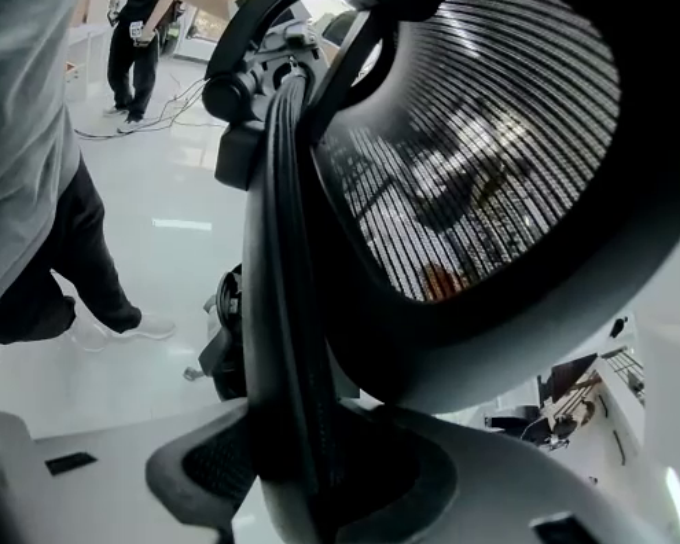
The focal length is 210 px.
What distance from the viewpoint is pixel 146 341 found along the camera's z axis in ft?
2.214

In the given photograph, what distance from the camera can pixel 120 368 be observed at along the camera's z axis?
534 millimetres

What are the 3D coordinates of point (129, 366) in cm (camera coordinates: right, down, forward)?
(-92.6, 39.6, 57.2)

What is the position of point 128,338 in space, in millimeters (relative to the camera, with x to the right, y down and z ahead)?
(-970, 282, 624)

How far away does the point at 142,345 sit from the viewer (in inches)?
25.68

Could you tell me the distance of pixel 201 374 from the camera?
76.7 centimetres

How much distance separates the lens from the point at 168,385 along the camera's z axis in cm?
64.7

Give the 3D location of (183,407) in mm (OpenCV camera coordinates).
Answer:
(-692, 599, 639)

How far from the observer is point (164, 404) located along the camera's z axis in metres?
0.592

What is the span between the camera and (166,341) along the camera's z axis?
740 millimetres

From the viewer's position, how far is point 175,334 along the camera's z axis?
2.563 ft

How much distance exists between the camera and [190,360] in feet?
2.527
